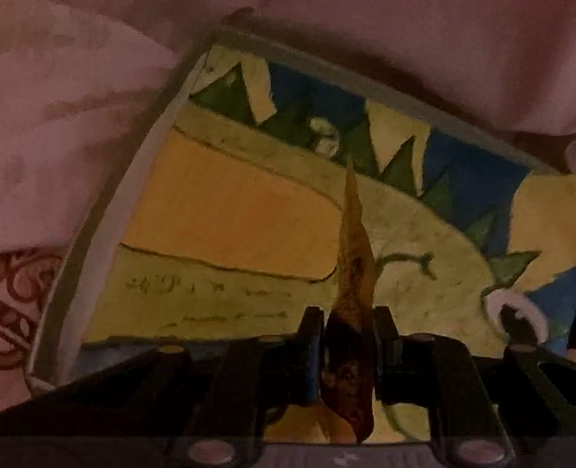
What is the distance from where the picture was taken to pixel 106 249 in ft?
0.614

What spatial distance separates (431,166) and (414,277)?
10.7cm

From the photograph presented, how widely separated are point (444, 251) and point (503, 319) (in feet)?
0.187

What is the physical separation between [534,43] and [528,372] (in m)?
0.379

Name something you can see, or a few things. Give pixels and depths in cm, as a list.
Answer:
- painted board (242,211): 24.1 cm
- thin yellow-brown snack packet (354,273): 13.3 cm

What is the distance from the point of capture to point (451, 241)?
28.6cm

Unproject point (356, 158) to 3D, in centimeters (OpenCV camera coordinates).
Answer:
(4.5, -5.1, 30.4)

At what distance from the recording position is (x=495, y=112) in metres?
0.392

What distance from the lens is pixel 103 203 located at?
0.617ft

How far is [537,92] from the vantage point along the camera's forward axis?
1.217ft

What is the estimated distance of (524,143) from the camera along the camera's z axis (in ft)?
1.354

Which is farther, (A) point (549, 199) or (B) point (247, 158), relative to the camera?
(A) point (549, 199)

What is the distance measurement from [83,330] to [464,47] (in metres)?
0.377

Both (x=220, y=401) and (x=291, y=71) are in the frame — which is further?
(x=291, y=71)

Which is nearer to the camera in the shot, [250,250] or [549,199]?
[250,250]

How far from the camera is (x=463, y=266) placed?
10.75 inches

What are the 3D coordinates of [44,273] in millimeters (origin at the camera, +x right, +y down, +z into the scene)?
(-101, 17, 171)

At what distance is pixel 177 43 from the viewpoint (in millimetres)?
285
